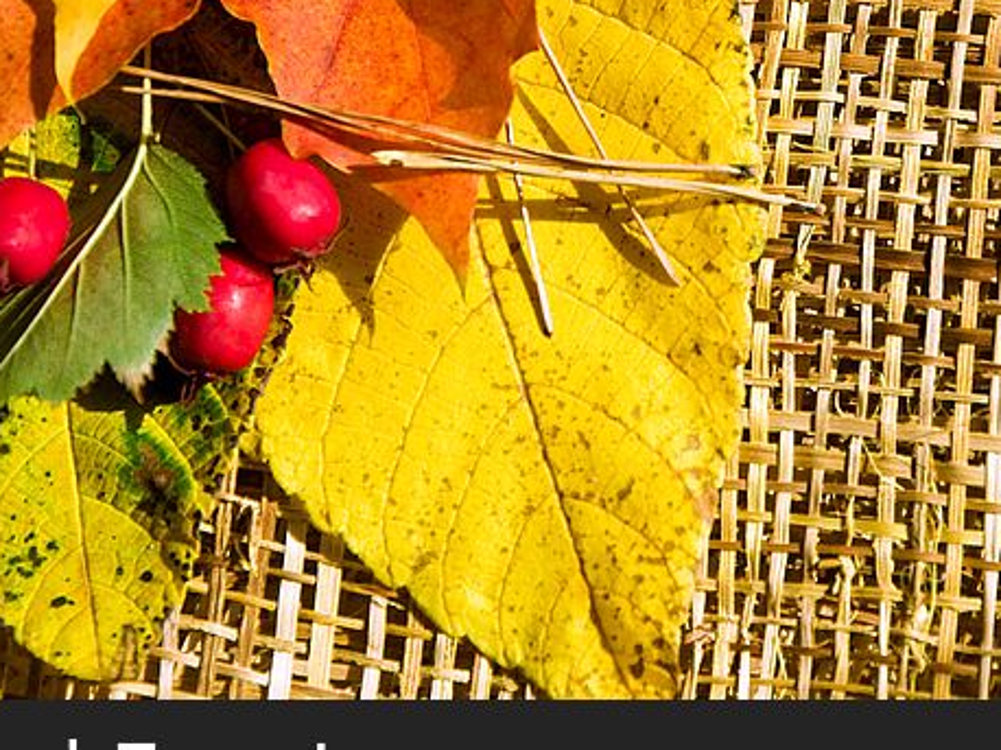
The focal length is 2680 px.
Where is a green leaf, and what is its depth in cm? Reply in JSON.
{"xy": [95, 294], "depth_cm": 29.2}
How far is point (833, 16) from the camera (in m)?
0.316
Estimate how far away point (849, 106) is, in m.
0.314
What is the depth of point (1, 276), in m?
0.292
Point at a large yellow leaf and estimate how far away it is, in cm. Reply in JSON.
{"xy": [580, 405], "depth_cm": 30.5}
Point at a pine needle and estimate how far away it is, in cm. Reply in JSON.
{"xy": [470, 151], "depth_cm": 29.8}
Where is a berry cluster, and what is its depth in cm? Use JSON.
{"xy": [239, 283], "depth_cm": 29.8}
